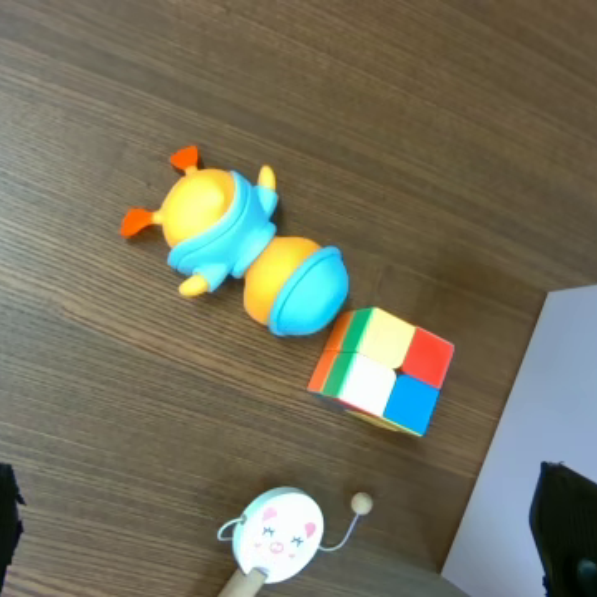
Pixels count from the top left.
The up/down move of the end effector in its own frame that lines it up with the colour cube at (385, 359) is 7 centimetres down.
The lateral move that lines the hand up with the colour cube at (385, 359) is 5 centimetres right.
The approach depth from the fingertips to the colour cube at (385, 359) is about 15 centimetres.
